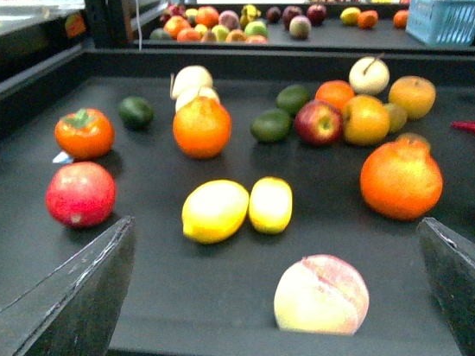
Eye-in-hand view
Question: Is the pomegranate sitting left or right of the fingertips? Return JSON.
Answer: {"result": "left"}

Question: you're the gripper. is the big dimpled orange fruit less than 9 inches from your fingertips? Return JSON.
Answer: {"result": false}

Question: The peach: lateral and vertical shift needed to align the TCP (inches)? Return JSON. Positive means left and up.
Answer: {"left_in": -2.1, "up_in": -6.8}

